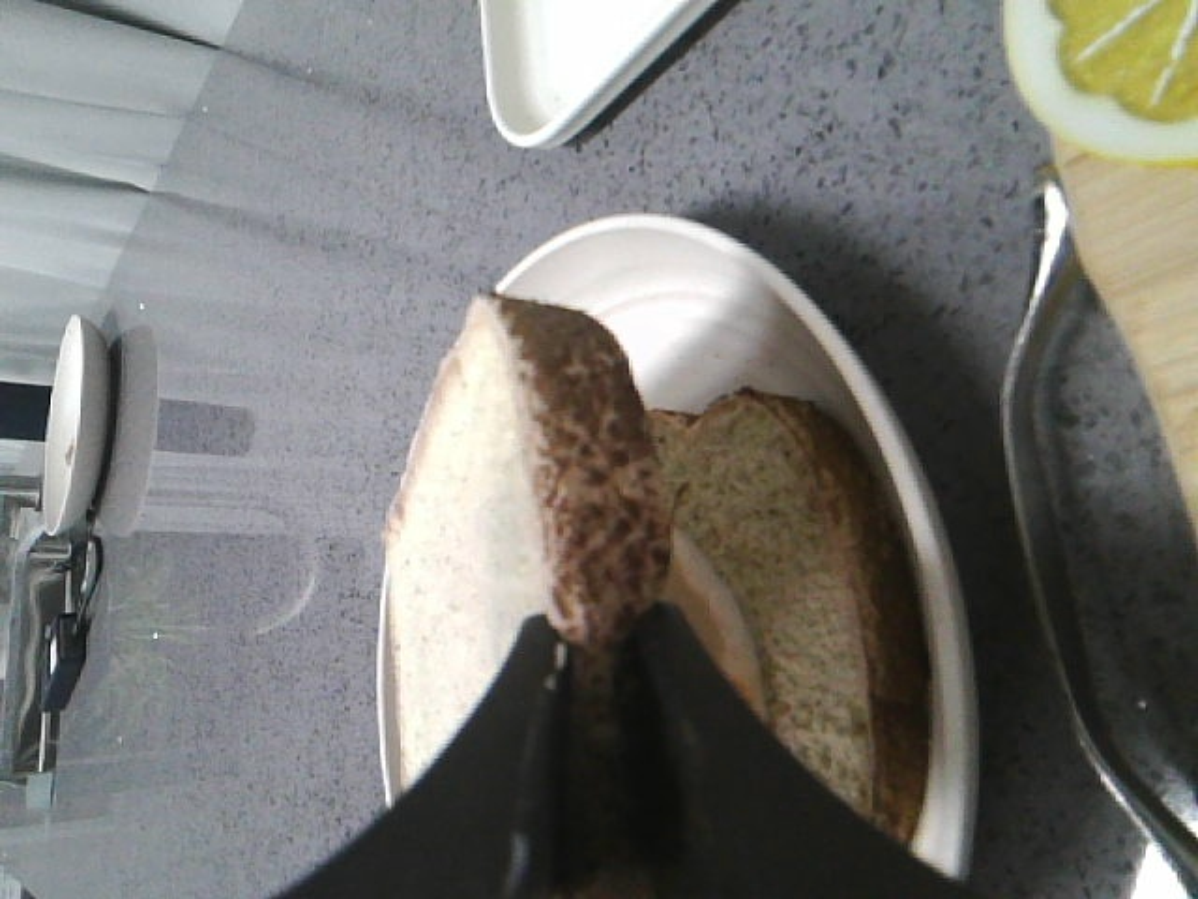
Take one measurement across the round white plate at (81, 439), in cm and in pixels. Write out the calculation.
Real size ≈ 19.7 cm
Edge pixels: (66, 528), (89, 322)
Size in the image = √((89 − 66)² + (528 − 322)²) = 207 px
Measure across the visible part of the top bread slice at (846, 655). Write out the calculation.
Real size ≈ 7.7 cm
Edge pixels: (727, 397), (919, 810)
Size in the image = √((919 − 727)² + (810 − 397)²) = 455 px
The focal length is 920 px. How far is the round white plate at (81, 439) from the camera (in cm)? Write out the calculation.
Distance = focal length × real size / size in the image = 920 × 19.7 / 207 = 87.6 cm
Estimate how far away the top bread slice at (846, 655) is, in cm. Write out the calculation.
Distance = focal length × real size / size in the image = 920 × 7.7 / 455 = 15.6 cm
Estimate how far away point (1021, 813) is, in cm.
14.4
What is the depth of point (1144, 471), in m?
0.134
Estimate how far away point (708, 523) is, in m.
0.178
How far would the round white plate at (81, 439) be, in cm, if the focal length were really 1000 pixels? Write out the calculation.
Distance = focal length × real size / size in the image = 1000 × 19.7 / 207 = 95.2 cm
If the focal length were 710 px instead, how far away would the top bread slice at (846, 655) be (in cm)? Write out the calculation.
Distance = focal length × real size / size in the image = 710 × 7.7 / 455 = 12.0 cm
